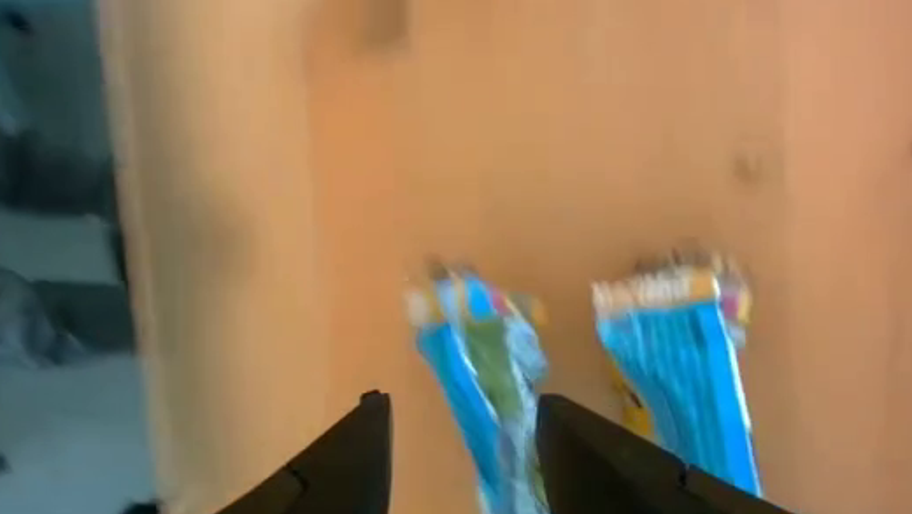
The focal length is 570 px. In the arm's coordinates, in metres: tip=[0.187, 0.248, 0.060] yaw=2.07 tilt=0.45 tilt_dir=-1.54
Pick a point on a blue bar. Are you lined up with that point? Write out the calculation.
Blue bar: at (490, 411)
Where the gripper would land: (502, 381)
Error right in the image: about -0.003 m
Error up in the image: about -0.008 m
Image right, in the arm's axes = (cos(yaw), sin(yaw)) = (cos(2.07), sin(2.07)) = (-0.479, 0.878)
Image up, in the arm's axes = (-sin(yaw), cos(yaw)) = (-0.878, -0.479)
Move = error right * image right + error up * image up = -0.003 * (-0.479, 0.878) + (-0.008) * (-0.878, -0.479) = (0.008, 0.001) m
Goal = tip + move = (0.187, 0.248) + (0.008, 0.001) = (0.195, 0.249) m
Length of the move = sqrt(0.008^2 + 0.001^2) = 0.008 m
Lined up (within 0.02 m)? 0.008 < 0.02, so yes
